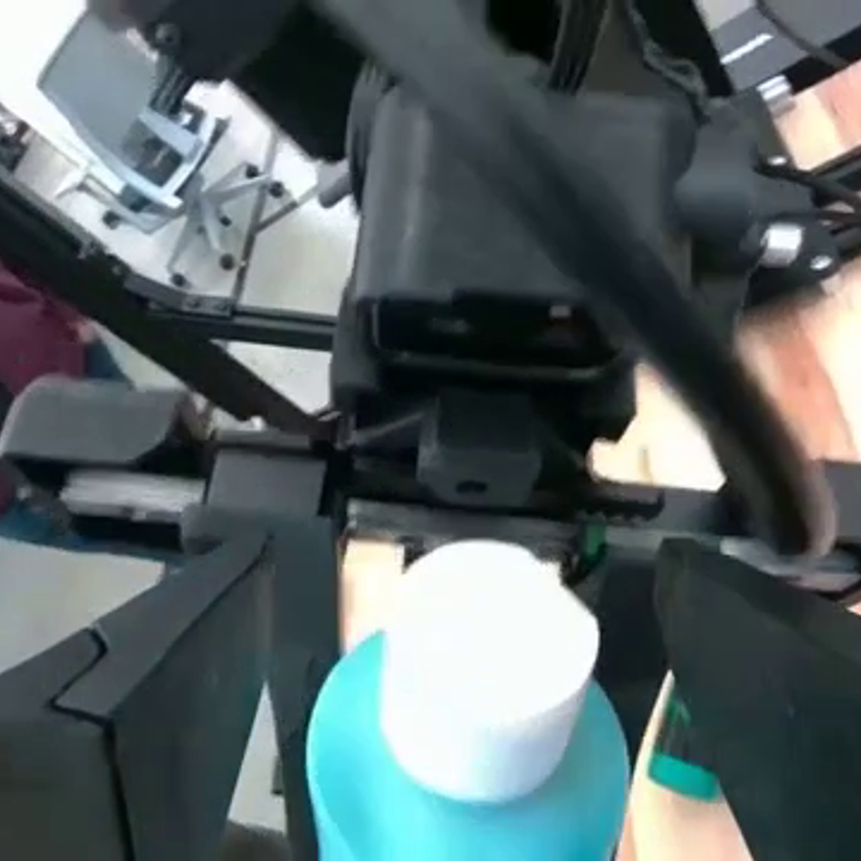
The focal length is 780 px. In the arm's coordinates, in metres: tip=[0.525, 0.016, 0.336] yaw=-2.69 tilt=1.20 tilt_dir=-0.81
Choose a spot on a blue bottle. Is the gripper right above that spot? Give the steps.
Blue bottle: at (467, 737)
Spot straight below the gripper: (469, 566)
Offset right in the image ≈ -0.001 m
Offset up in the image ≈ -0.024 m
Image right, in the arm's axes = (cos(yaw), sin(yaw)) = (cos(-2.69), sin(-2.69)) = (-0.900, -0.436)
Image up, in the arm's axes = (-sin(yaw), cos(yaw)) = (0.436, -0.900)
Move = offset right · image right + offset up · image up = -0.001 · (-0.900, -0.436) + (-0.024) · (0.436, -0.900) = (-0.010, 0.022) m
Target = tip + move = (0.525, 0.016) + (-0.010, 0.022) = (0.515, 0.038) m
Distance to move = √((-0.010)² + 0.022²) = 0.024 m
Lined up (within 0.02 m)? 0.024 ≥ 0.02, so no
